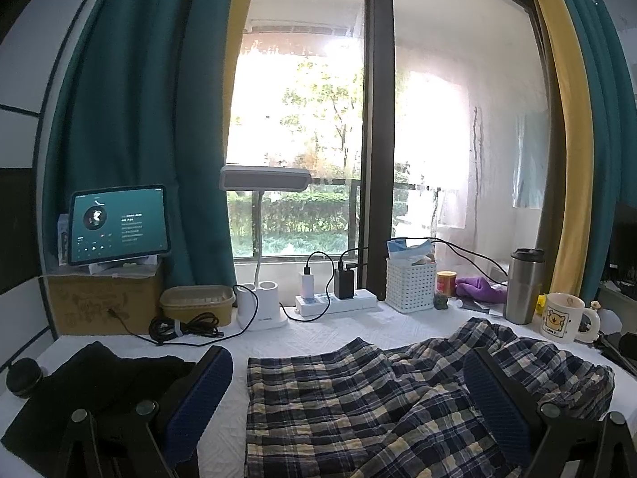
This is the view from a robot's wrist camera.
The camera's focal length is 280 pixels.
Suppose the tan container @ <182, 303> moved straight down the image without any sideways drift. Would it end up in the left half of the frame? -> yes
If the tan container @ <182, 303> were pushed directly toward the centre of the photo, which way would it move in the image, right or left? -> right
